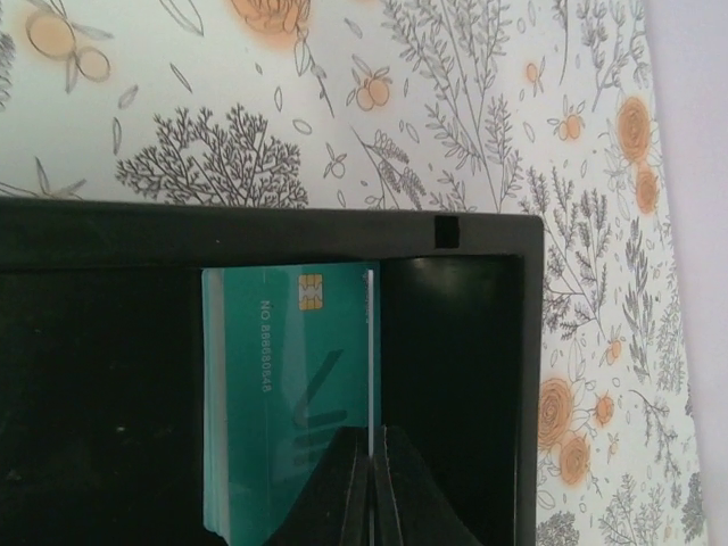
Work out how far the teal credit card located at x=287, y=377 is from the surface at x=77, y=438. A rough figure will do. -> 0.07 m
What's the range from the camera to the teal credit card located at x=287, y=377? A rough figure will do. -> 0.12 m
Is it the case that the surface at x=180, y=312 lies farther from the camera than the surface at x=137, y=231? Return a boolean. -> True
